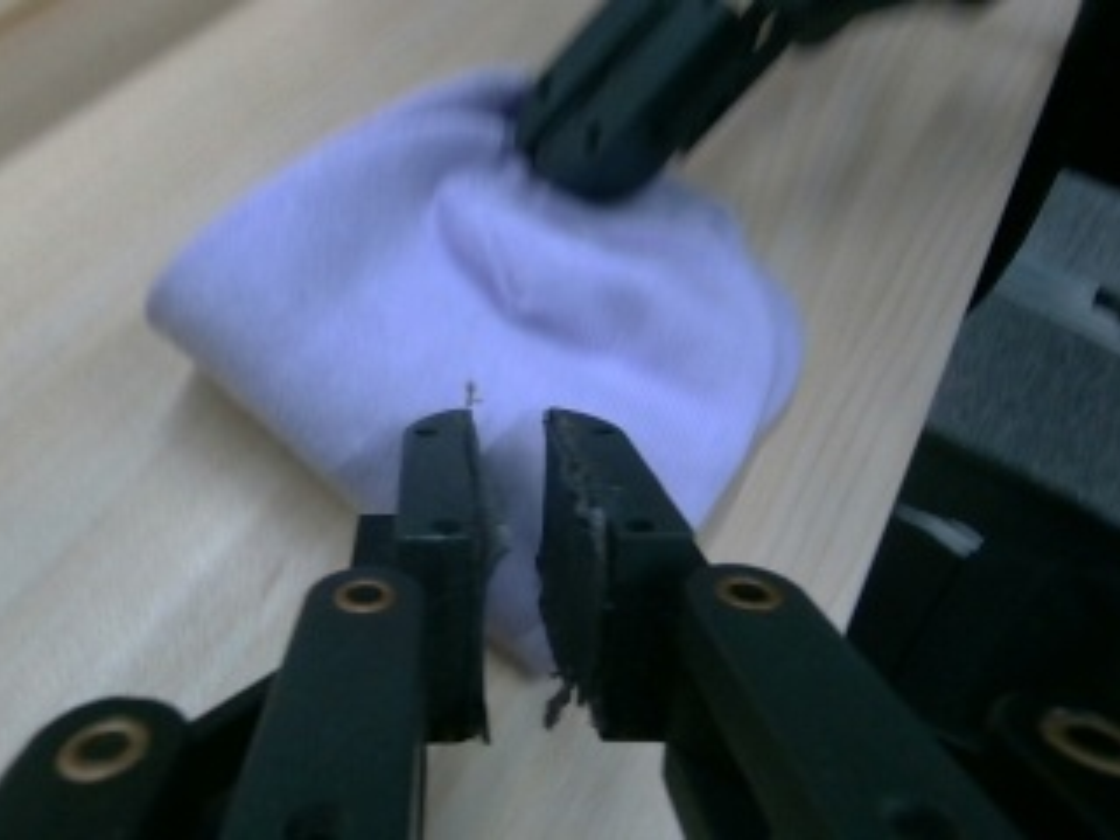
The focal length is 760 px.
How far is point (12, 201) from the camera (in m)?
0.144
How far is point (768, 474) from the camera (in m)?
0.140
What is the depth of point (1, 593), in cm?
11.1
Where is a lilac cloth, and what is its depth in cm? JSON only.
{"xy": [404, 274], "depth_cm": 11.2}
